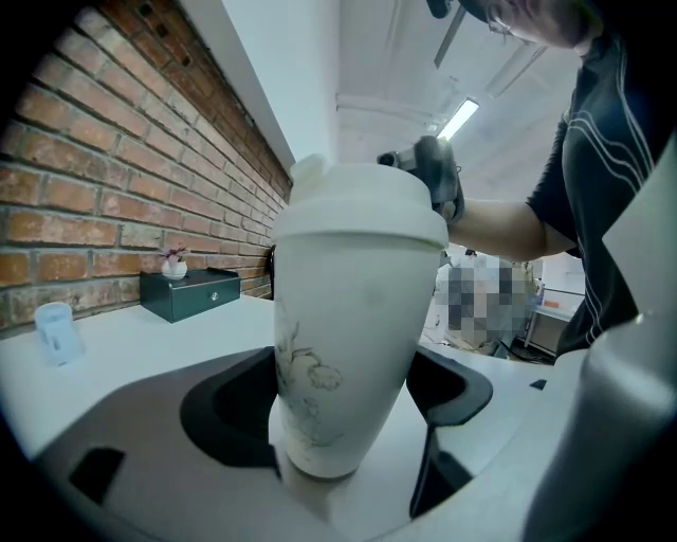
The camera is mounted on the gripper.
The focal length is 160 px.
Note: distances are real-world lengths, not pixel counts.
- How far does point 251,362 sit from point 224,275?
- roughly 446 millimetres
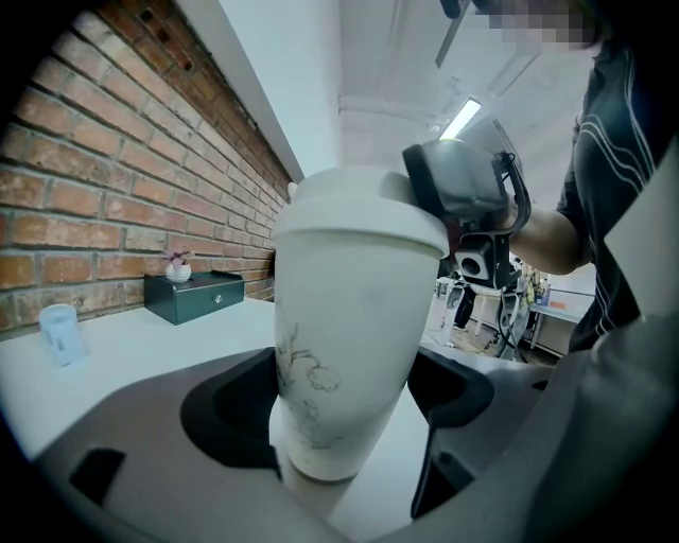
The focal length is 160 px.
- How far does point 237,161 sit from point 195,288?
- roughly 500 millimetres
